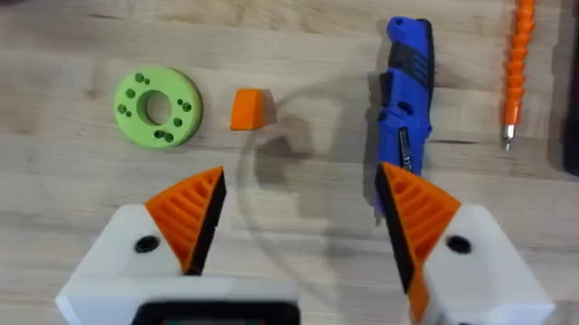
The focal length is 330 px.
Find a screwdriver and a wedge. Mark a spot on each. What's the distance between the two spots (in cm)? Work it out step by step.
Screwdriver: at (406, 95), depth ≈ 32.5 cm
Wedge: at (248, 109), depth ≈ 29.3 cm
Offset across the image ≈ 15.2 cm
Depth offset = 32.5 - 29.3 = 3.2 cm
Total distance = √(offset across the image² + depth offset²) = √(15.2² + 3.2²) = 15.5 cm
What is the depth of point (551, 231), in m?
0.377
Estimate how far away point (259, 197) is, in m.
0.379
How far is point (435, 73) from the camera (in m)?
0.358
